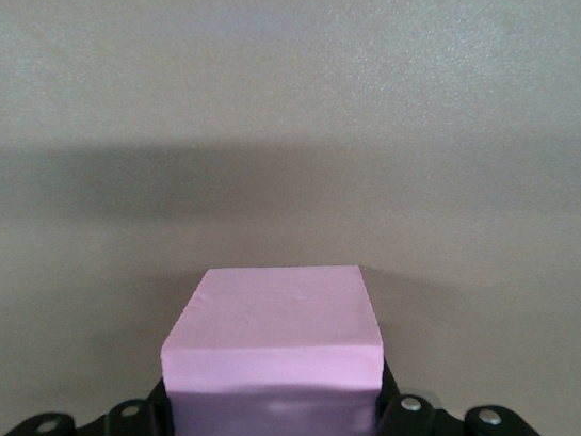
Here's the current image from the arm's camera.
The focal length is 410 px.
Say the depth of the pink block at pixel x=273, y=343. [centimetres] No need to be exact.
about 12 cm
Give me the range from the camera to the surface at x=62, y=327. [centimetres] No need to be exact.
about 18 cm
Quick one: depth of the surface at x=357, y=167? [centimetres] No need to be exact.
about 16 cm
Depth of the surface at x=209, y=119 from the viewer? [centimetres] No need to be exact.
about 15 cm
Based on this photo, what's the distance between the surface at x=357, y=167 and the pink block at pixel x=273, y=343? [centimetres] No need to be exact.
about 7 cm
